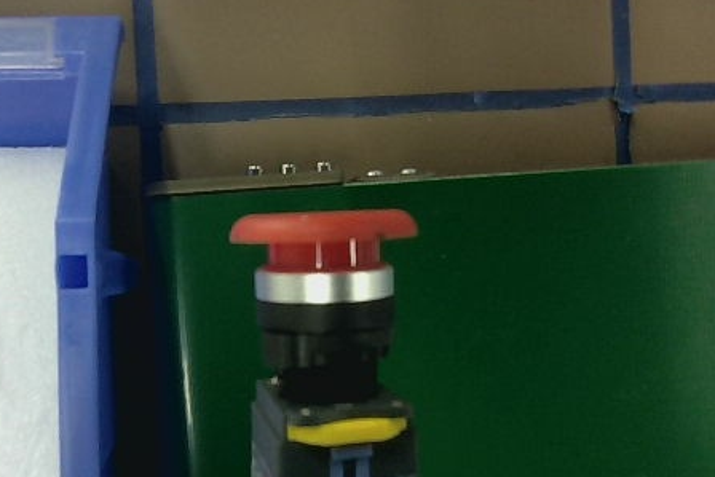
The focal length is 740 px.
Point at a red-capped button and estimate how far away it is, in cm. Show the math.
Pixel: (340, 240)
Edges: (323, 213), (325, 270)
Size in the image = √((325 - 323)² + (270 - 213)²) = 57 px
Physical size ≈ 1.2 cm
Distance from the camera = focal length × physical size / size in the image = 740 × 1.2 / 57 = 15.6 cm
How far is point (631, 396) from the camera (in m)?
0.30
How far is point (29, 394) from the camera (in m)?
0.31
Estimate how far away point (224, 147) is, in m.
0.35
